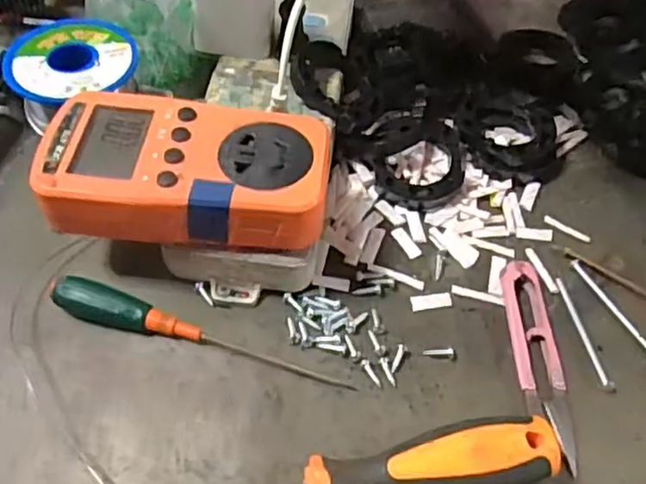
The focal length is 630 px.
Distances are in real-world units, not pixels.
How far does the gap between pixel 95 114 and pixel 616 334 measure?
0.900 feet

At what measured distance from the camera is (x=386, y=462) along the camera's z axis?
250 mm

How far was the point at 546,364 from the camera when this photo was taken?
0.987 ft

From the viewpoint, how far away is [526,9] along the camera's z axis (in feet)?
1.56

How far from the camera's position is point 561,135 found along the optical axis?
40.0cm

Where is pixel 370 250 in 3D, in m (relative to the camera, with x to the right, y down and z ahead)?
(0.025, 0.004, 0.336)

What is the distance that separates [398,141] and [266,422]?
0.17 meters

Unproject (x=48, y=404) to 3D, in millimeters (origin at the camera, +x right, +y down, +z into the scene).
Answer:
(-122, 72, 281)

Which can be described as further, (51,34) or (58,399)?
(51,34)

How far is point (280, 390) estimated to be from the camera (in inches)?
11.37

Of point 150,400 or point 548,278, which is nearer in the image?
point 150,400

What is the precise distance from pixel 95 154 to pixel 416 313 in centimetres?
17.0

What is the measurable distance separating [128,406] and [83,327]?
48 mm

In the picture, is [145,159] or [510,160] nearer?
[145,159]

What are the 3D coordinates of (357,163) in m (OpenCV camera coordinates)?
(0.020, -0.046, 0.369)

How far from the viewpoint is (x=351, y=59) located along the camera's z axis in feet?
1.32

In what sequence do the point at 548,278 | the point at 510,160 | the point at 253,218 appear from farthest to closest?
the point at 510,160 > the point at 548,278 > the point at 253,218

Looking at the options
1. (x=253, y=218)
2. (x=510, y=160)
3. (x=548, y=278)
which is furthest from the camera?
(x=510, y=160)

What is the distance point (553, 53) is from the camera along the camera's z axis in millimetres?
430

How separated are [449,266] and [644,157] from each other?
0.16 meters

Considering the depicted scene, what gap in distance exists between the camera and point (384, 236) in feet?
1.12

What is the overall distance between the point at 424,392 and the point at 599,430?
80 millimetres

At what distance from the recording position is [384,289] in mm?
321
